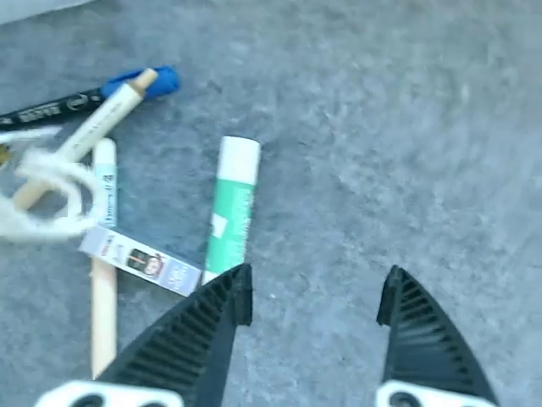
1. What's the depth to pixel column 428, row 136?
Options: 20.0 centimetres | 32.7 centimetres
20.0 centimetres
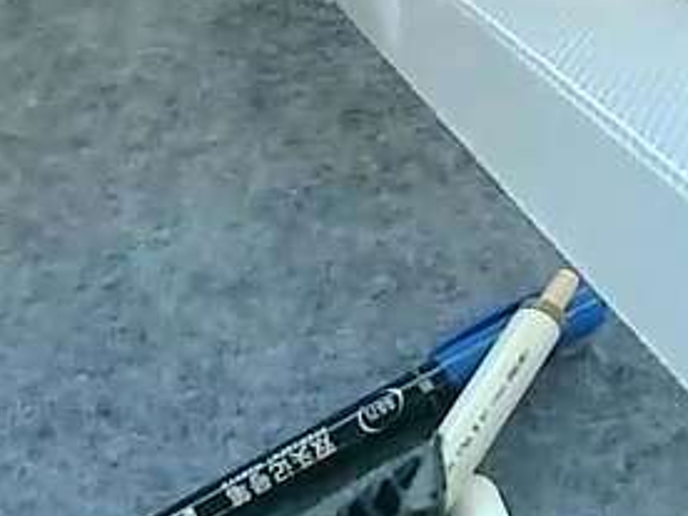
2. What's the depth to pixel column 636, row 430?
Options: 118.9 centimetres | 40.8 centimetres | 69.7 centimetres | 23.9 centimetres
23.9 centimetres
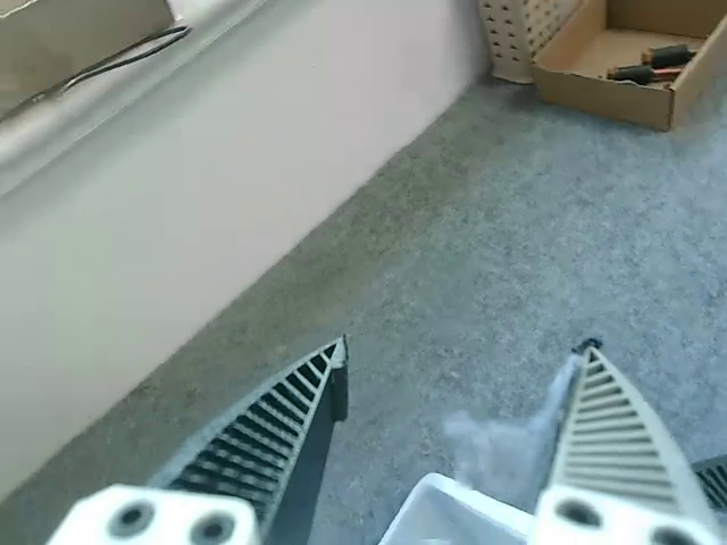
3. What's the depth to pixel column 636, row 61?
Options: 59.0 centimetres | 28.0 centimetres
59.0 centimetres
